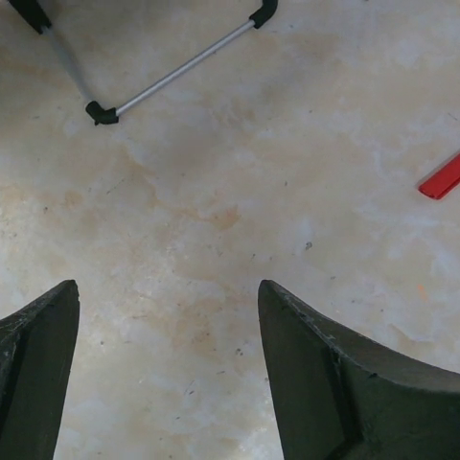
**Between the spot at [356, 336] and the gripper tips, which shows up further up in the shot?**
The gripper tips.

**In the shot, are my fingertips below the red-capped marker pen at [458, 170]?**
Yes.

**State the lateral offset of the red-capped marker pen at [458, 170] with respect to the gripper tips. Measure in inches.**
Right 7.0 inches.

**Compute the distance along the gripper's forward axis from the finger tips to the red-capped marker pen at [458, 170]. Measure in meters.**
0.115 meters.

